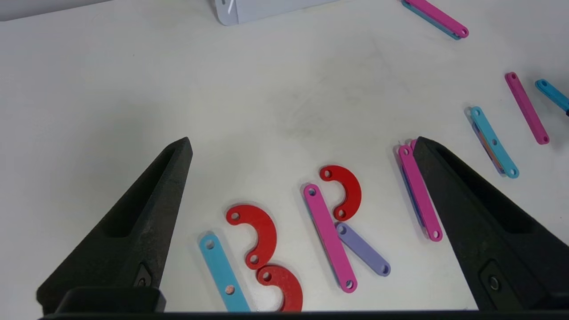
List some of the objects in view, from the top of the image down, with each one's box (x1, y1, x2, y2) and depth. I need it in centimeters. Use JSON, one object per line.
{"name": "pink plastic strip", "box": [505, 72, 549, 144], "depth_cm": 45.2}
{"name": "light blue plastic strip", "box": [535, 79, 569, 115], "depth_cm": 46.8}
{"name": "light blue plastic strip", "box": [471, 107, 519, 179], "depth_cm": 42.4}
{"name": "pink plastic strip", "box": [398, 145, 443, 242], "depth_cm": 37.4}
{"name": "red curved plastic piece", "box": [320, 165, 361, 221], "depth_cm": 35.0}
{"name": "pink plastic strip", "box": [303, 184, 357, 293], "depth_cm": 32.8}
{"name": "red curved plastic piece", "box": [226, 204, 276, 270], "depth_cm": 31.1}
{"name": "purple plastic strip", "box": [336, 223, 391, 276], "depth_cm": 34.1}
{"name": "light blue plastic strip", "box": [199, 234, 250, 312], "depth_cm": 29.1}
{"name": "red curved plastic piece", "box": [256, 264, 303, 312], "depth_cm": 31.0}

